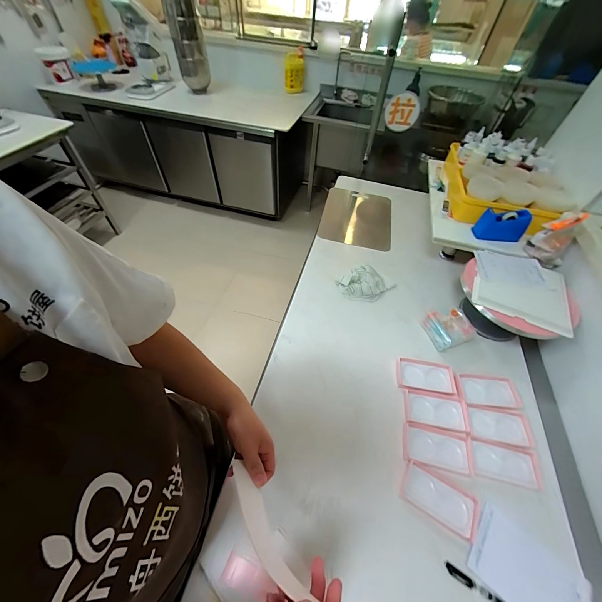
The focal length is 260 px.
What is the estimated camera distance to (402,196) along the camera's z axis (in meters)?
1.296

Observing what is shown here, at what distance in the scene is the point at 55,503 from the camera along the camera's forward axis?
196 mm

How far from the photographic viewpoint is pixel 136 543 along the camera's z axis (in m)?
0.256

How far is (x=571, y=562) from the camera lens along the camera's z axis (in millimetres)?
491

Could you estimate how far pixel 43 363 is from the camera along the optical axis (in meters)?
0.187

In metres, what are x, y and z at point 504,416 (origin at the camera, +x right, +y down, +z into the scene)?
(0.516, 0.294, 0.660)

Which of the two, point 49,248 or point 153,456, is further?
point 153,456

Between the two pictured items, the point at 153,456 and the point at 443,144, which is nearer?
the point at 153,456

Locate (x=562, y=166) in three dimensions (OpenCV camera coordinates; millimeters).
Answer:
(959, -493, 953)

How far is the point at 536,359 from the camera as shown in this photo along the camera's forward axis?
31.18 inches

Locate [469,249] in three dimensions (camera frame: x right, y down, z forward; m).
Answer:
(0.558, -0.170, 0.860)

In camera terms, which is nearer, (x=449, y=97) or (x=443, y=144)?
(x=449, y=97)

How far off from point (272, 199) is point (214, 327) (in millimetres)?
1204

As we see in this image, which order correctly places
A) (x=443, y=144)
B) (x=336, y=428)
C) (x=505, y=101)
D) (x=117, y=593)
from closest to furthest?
(x=117, y=593), (x=336, y=428), (x=505, y=101), (x=443, y=144)

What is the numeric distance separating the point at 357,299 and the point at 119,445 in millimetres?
727

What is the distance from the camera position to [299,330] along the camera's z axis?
0.775 meters

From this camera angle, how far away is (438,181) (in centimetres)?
105.5

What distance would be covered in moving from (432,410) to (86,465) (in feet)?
2.278

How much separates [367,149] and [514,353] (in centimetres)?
112.0

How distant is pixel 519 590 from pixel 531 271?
718 millimetres

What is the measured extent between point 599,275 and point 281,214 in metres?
2.145

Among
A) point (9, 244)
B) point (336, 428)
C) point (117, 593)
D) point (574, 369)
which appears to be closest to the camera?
point (9, 244)

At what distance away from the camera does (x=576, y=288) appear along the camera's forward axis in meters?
0.768
